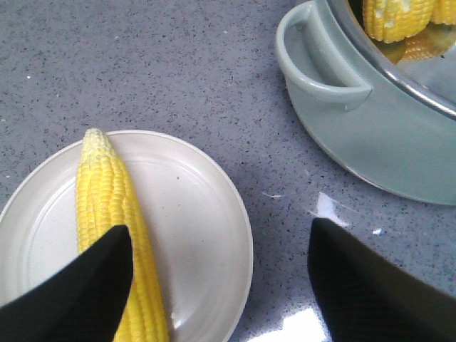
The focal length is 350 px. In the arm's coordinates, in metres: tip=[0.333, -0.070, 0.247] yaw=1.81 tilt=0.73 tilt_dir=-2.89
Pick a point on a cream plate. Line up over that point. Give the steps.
Cream plate: pixel (194, 210)
Spot straight below the gripper: (216, 269)
Error right in the picture ≈ -0.020 m
Error up in the picture ≈ 0.045 m
Picture right, in the arm's axes = (cos(yaw), sin(yaw)) = (cos(1.81), sin(1.81)) = (-0.237, 0.972)
Picture up, in the arm's axes = (-sin(yaw), cos(yaw)) = (-0.972, -0.237)
Move = error right · picture right + error up · picture up = -0.020 · (-0.237, 0.972) + 0.045 · (-0.972, -0.237) = (-0.039, -0.030) m
Target = tip + move = (0.333, -0.070) + (-0.039, -0.030) = (0.294, -0.100) m
Length of the move = √((-0.039)² + (-0.030)²) = 0.049 m
Lined up already (within 0.02 m)? 0.049 ≥ 0.02, so no
